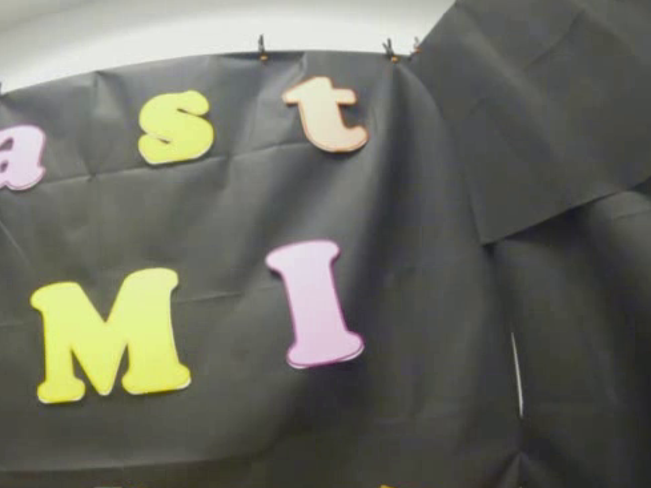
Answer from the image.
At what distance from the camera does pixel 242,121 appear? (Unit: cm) Roughly 108.0 cm
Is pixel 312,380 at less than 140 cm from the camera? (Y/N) Y
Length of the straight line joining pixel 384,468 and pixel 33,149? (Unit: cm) Roughly 124.2 cm
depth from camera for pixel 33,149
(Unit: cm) Roughly 93.6 cm
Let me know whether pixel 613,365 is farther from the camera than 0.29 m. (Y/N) Y
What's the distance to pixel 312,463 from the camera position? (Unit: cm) Roughly 77.7 cm
